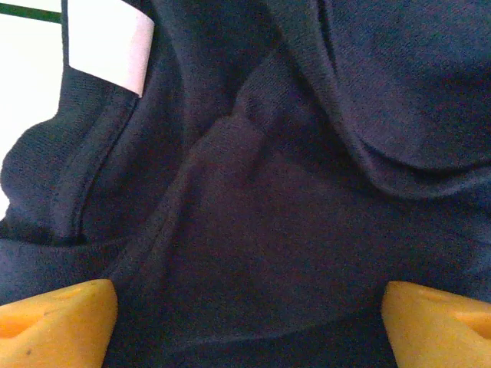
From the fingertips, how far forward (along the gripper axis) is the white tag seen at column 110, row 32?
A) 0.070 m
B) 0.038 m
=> B
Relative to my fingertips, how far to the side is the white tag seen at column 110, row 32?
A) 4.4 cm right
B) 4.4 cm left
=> B
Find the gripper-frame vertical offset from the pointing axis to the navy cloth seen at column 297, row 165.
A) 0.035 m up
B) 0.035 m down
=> A
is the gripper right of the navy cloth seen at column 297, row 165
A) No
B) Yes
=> A
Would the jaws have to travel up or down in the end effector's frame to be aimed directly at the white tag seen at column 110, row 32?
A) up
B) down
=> A
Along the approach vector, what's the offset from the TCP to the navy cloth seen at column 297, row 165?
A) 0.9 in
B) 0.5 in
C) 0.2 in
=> A
